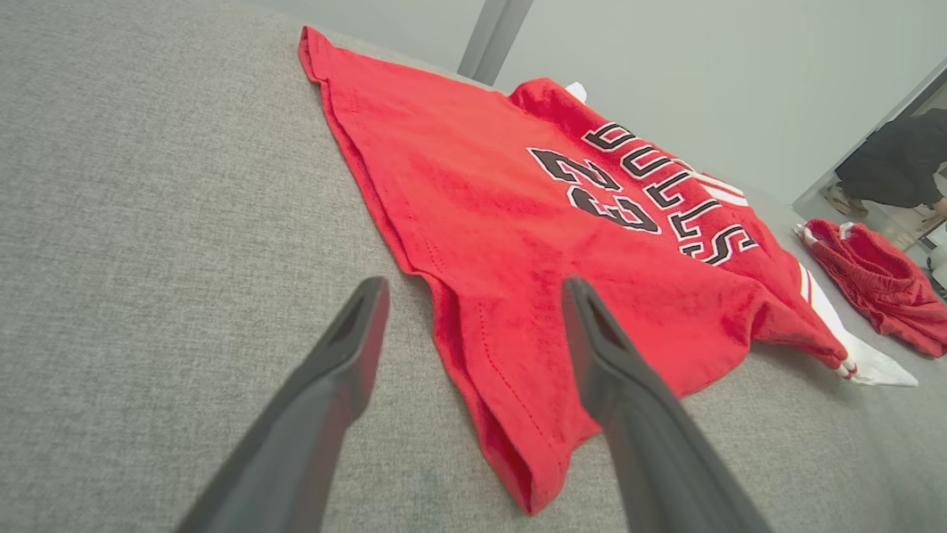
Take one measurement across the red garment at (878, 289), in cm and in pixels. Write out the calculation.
Actual size ≈ 6.9 cm
Edge pixels: (858, 309), (911, 260)
Size in pixels = √((911 − 858)² + (309 − 260)²) = 72 px
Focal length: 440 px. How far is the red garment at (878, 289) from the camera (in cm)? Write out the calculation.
Distance = focal length × actual size / size in pixels = 440 × 6.9 / 72 = 42.2 cm
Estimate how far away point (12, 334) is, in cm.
12.1
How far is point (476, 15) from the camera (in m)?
0.667
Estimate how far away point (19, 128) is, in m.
0.165
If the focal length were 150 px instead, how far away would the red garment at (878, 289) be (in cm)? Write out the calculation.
Distance = focal length × actual size / size in pixels = 150 × 6.9 / 72 = 14.4 cm
